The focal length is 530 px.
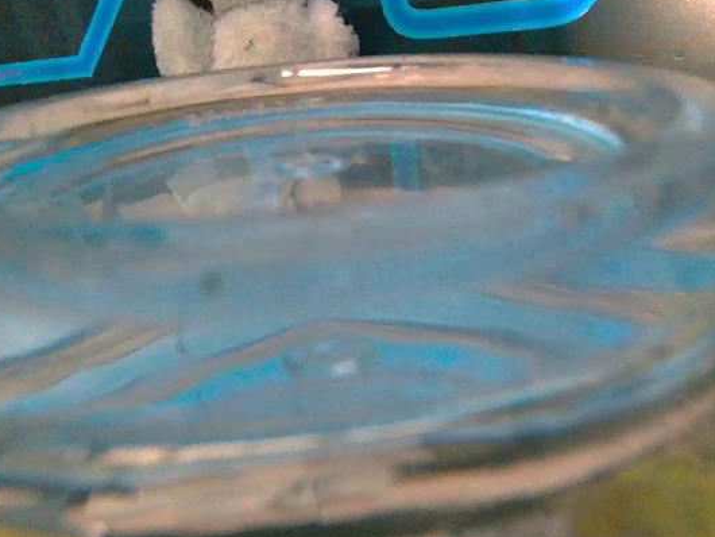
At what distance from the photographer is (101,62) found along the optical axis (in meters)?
0.418

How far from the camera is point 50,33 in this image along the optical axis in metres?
0.420

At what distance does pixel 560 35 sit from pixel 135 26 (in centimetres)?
30.6

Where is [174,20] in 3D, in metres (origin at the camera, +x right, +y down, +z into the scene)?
(-0.096, -0.129, 0.270)

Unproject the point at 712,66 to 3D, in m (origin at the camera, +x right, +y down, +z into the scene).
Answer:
(0.205, -0.116, 0.300)

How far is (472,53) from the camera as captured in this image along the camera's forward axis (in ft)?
1.092

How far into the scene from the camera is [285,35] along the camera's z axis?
0.904ft

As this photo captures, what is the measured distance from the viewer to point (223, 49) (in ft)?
0.877

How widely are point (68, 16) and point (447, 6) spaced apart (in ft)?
0.984

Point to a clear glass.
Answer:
(324, 263)

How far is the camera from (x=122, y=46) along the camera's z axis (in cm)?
40.6

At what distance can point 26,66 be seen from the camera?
44.1 cm

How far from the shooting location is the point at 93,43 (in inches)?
16.21
